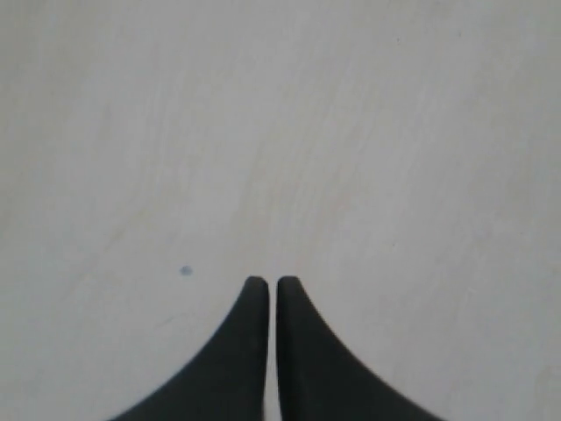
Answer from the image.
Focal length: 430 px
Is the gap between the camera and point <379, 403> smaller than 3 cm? no
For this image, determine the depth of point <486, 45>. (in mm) approximately 195 mm
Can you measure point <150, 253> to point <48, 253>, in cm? approximately 4.2 cm
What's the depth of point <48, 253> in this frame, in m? approximately 0.186 m
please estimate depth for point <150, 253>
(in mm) approximately 190 mm
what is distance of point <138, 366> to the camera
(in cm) approximately 19.5 cm
